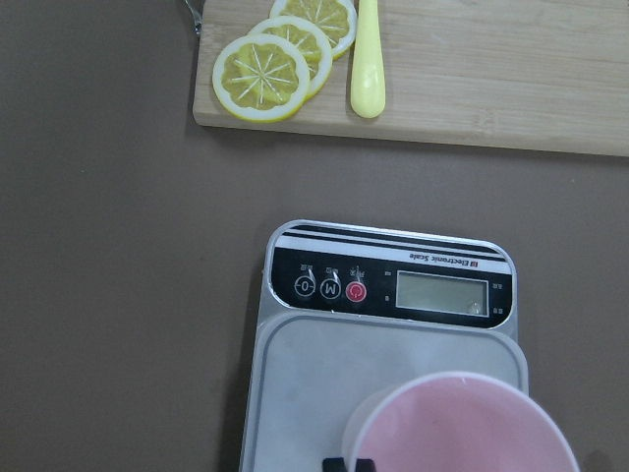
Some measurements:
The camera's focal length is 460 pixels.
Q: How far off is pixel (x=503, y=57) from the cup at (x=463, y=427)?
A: 23.9 centimetres.
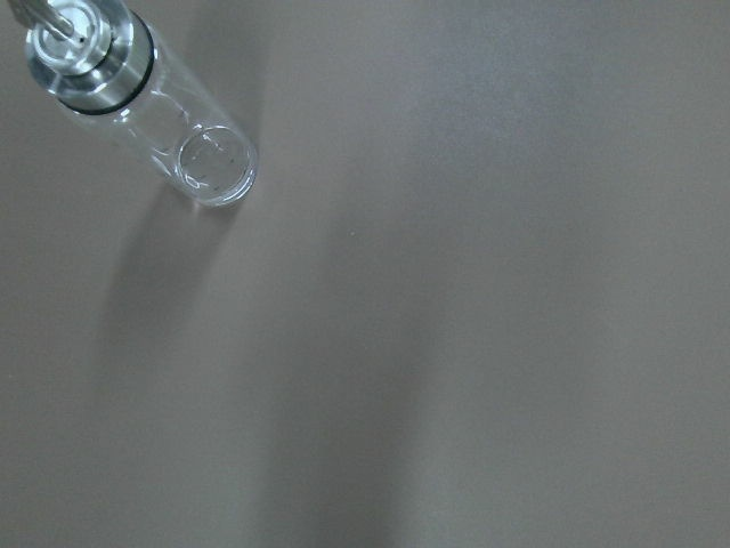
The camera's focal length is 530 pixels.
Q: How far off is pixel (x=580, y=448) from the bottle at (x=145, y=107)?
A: 32.9 centimetres.
